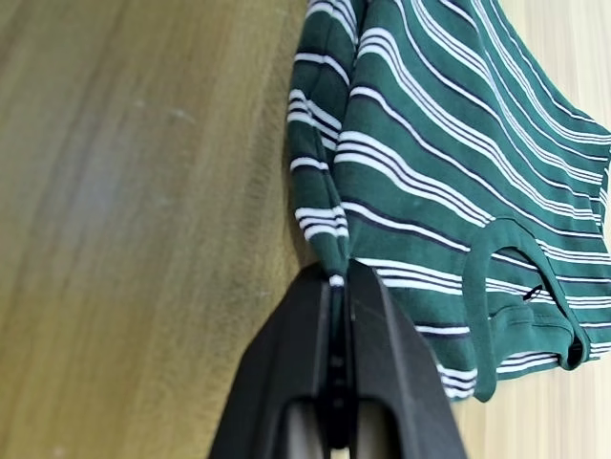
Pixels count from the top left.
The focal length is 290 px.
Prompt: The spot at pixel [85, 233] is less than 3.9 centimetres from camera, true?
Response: Nope.

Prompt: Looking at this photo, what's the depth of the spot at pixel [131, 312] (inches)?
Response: ~3.6 inches.

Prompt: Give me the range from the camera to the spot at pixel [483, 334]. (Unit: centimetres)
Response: ~14.8 centimetres.

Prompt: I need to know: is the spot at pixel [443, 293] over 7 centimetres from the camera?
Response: Yep.

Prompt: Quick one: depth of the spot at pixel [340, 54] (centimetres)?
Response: ~11.9 centimetres.

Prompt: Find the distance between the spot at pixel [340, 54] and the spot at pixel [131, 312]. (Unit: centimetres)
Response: ~12.4 centimetres.

